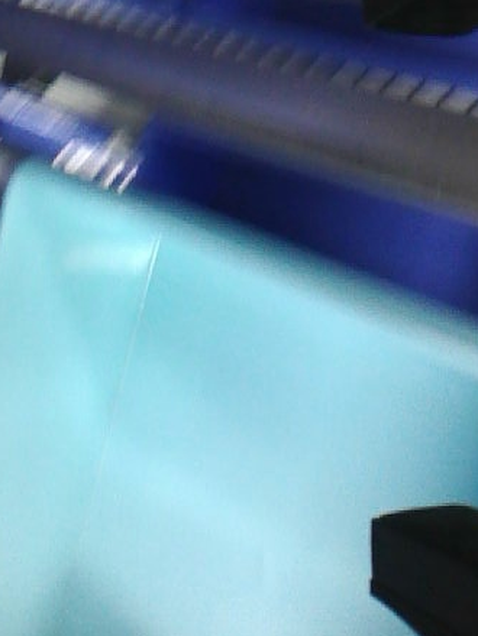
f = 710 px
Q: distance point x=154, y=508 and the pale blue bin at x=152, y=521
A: Roughly 7mm.
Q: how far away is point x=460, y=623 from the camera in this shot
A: Maybe 91mm.
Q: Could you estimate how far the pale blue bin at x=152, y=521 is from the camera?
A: I'd say 362mm.
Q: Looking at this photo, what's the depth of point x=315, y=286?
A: It's roughly 226mm from the lens.
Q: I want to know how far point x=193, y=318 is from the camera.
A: It's 344mm away.
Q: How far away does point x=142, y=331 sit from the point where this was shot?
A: 356mm, roughly.
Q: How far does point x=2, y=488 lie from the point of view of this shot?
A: It's roughly 327mm from the lens.
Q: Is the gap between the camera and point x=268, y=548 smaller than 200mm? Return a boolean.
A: false
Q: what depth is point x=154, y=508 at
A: Roughly 360mm.
